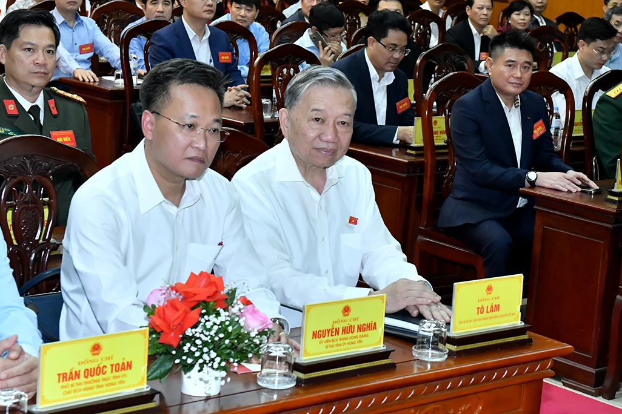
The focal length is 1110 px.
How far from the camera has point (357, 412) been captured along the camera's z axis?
178 cm

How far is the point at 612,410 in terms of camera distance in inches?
134

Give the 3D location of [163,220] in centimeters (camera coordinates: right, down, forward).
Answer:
(-29, 3, 223)

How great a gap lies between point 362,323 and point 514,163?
217 cm

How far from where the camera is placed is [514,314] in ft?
6.70

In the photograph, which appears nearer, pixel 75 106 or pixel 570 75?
pixel 75 106

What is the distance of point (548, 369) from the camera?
2.06 m

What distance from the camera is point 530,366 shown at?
202 centimetres

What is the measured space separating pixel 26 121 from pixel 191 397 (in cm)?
179

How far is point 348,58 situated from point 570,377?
1.69 metres

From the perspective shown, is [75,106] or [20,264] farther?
[75,106]

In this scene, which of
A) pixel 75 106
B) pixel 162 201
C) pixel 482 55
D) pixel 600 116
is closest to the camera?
pixel 162 201

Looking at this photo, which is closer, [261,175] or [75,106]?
[261,175]

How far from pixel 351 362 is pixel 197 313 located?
300mm

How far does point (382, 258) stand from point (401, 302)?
337mm

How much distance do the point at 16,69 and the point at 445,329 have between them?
1.75 meters

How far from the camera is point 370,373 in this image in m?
1.82

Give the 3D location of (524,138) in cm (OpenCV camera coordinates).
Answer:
(75, -24, 388)

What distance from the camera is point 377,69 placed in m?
4.60

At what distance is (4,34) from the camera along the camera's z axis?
3.24 m

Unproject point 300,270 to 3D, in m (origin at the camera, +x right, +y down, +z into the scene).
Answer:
(-0.02, 0.15, 2.58)

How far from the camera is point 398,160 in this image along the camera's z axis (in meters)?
4.13

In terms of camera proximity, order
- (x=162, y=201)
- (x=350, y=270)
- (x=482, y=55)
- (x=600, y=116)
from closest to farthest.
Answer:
(x=162, y=201) < (x=350, y=270) < (x=600, y=116) < (x=482, y=55)
